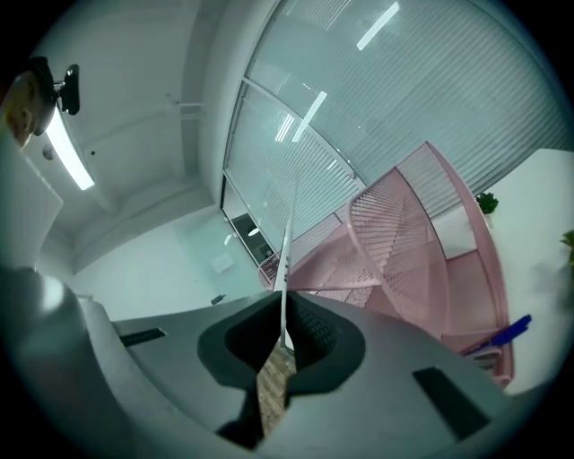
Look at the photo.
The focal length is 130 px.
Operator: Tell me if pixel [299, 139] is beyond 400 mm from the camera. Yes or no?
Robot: Yes.
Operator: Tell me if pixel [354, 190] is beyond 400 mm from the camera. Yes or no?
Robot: Yes.
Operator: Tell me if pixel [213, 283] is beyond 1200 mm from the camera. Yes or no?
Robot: Yes.
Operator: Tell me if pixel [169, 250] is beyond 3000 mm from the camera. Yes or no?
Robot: No.
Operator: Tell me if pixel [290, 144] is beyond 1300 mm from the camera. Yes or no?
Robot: No.
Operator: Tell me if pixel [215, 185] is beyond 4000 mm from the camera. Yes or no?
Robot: No.
